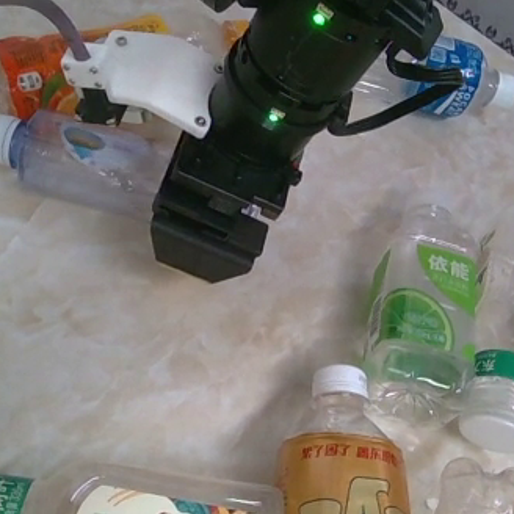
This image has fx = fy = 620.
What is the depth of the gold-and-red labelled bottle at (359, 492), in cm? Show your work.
Real size: about 6.0 cm
Opposite edges: (282, 492), (408, 492)
Apparent size = 408 - 282 = 126 px
Depth = focal length * real size / apparent size = 620 * 6.0 / 126 = 29.5 cm
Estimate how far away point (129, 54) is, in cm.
30.5
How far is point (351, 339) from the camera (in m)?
0.399
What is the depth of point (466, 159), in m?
0.523
